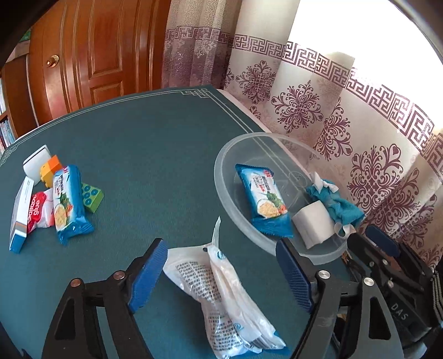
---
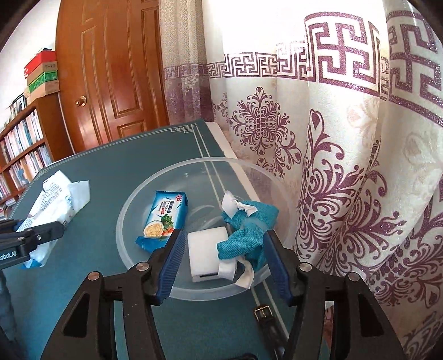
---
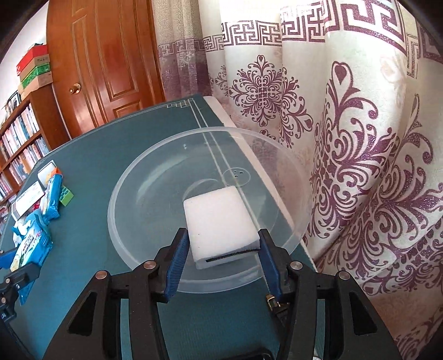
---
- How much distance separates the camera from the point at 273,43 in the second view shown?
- 23.8 cm
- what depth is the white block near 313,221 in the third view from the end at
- 18.8 cm
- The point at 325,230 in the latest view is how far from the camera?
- 12.2 cm
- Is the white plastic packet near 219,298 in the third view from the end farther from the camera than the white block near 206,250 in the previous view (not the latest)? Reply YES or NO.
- NO
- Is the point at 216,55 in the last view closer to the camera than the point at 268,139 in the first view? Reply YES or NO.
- NO
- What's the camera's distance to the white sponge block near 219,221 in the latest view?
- 11.5 cm
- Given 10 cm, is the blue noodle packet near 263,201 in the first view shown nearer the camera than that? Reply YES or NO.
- NO
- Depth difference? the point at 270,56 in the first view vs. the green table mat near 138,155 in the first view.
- 11.1 cm
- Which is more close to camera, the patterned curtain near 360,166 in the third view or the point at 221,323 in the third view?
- The patterned curtain near 360,166 in the third view
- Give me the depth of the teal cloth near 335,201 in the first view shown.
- 20.3 cm
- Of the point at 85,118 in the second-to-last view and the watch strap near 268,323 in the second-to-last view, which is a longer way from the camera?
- The point at 85,118 in the second-to-last view
